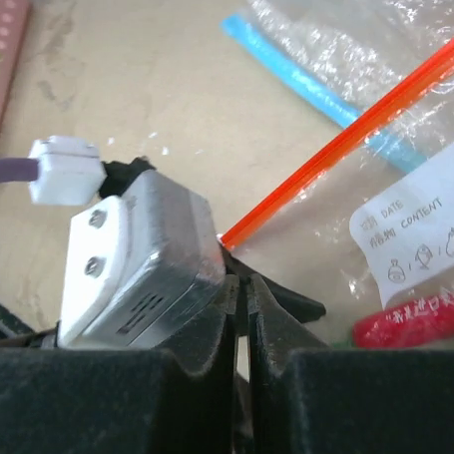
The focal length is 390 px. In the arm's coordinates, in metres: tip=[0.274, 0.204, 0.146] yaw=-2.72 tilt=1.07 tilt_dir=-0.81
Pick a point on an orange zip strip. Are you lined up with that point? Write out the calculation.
Orange zip strip: pixel (430, 73)
Spot straight below the gripper: (242, 282)
Gap right in the picture ≈ 0.059 m
Gap up in the picture ≈ 0.117 m
Picture right, in the arm's axes = (cos(yaw), sin(yaw)) = (cos(-2.72), sin(-2.72)) = (-0.912, -0.409)
Picture up, in the arm's axes = (-sin(yaw), cos(yaw)) = (0.409, -0.912)
Move = gap right × picture right + gap up × picture up = 0.059 × (-0.912, -0.409) + 0.117 × (0.409, -0.912) = (-0.006, -0.131) m
New position = tip + move = (0.274, 0.204) + (-0.006, -0.131) = (0.268, 0.073) m
Distance to move = √((-0.006)² + (-0.131)²) = 0.131 m
Lined up (within 0.02 m)? 0.131 ≥ 0.02, so no
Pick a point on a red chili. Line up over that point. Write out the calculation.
Red chili: pixel (416, 322)
Spot straight below the gripper: (242, 282)
Gap right in the picture ≈ 0.046 m
Gap up in the picture ≈ -0.024 m
Picture right, in the arm's axes = (cos(yaw), sin(yaw)) = (cos(-2.72), sin(-2.72)) = (-0.912, -0.409)
Picture up, in the arm's axes = (-sin(yaw), cos(yaw)) = (0.409, -0.912)
Move = gap right × picture right + gap up × picture up = 0.046 × (-0.912, -0.409) + (-0.024) × (0.409, -0.912) = (-0.052, 0.003) m
New position = tip + move = (0.274, 0.204) + (-0.052, 0.003) = (0.222, 0.207) m
Distance to move = √((-0.052)² + 0.003²) = 0.052 m
Already lined up (within 0.02 m)? 0.052 ≥ 0.02, so no
